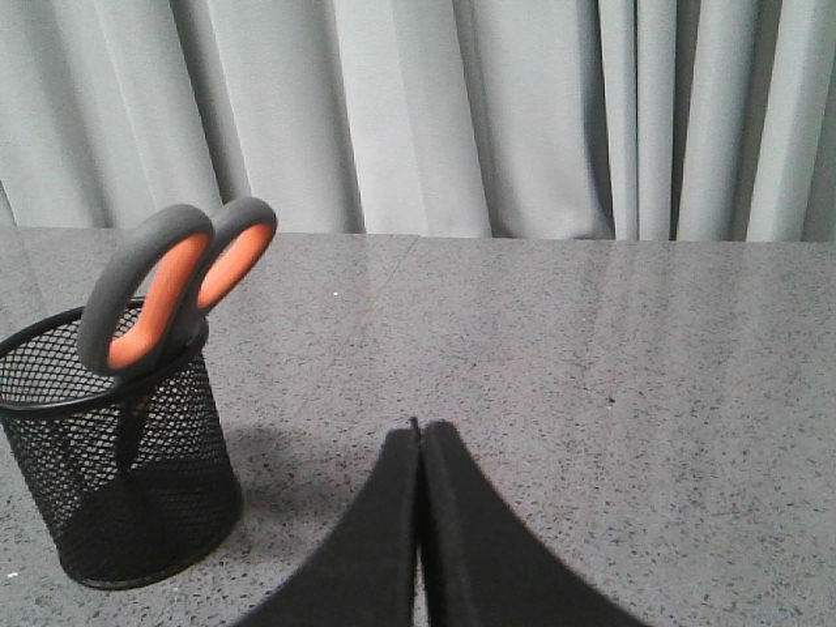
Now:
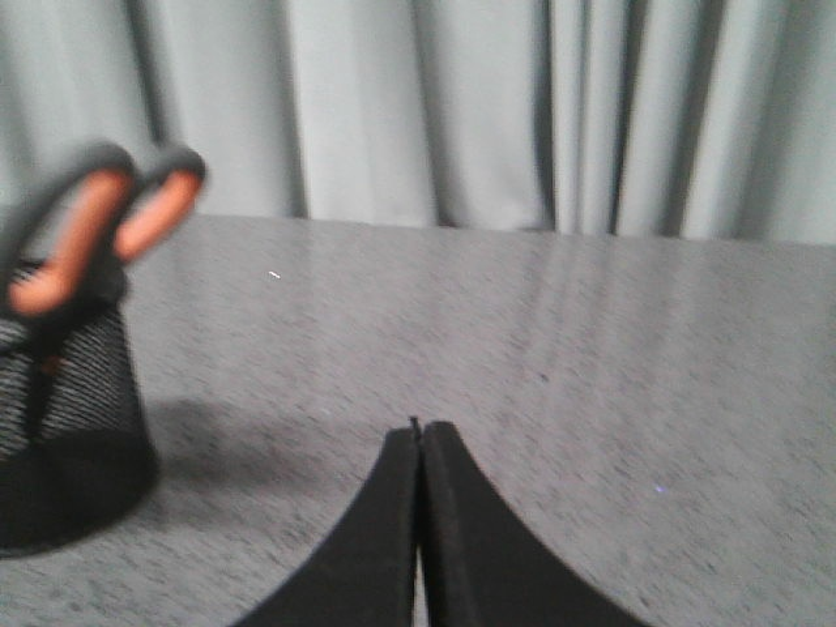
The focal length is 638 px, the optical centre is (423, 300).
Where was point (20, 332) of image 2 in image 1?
[114, 381]
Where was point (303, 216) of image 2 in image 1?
[359, 231]
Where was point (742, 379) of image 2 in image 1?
[819, 399]
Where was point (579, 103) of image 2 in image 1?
[635, 109]
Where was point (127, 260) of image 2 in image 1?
[206, 308]
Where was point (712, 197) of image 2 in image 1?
[778, 199]
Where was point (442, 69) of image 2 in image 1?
[493, 80]
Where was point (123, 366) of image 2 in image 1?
[207, 408]
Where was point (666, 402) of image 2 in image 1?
[740, 426]
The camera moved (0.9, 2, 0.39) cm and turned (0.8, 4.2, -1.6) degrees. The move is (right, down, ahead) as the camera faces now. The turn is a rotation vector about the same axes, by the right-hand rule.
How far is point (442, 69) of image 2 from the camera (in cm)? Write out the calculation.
Same point in image 1: (493, 80)
Lens distortion: small
With the camera's turn undone = (493, 80) rotated by (-0.8, -4.2, 1.6) degrees = (452, 92)
Shift in y = 92 − 69 = 23 px
Pixels from centre = 92 − 300 = -208 px
Depth = (focal length × move down − pixels from centre × move ahead) ÷ shift = (638 × 2 − (-208) × 0.39) ÷ 23 = (1276 − (-81.12)) ÷ 23 = 1357.12 ÷ 23 = 59.0 cm
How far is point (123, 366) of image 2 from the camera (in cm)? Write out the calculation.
Same point in image 1: (207, 408)
Lens distortion: small
With the camera's turn undone = (207, 408) rotated by (-0.8, -4.2, 1.6) degrees = (150, 413)
Shift in y = 413 − 366 = 47 px
Pixels from centre = 413 − 300 = 113 px
Depth = (focal length × move down − pixels from centre × move ahead) ÷ shift = (638 × 2 − 113 × 0.39) ÷ 47 = (1276 − 44.07) ÷ 47 = 1231.93 ÷ 47 = 26.2 cm
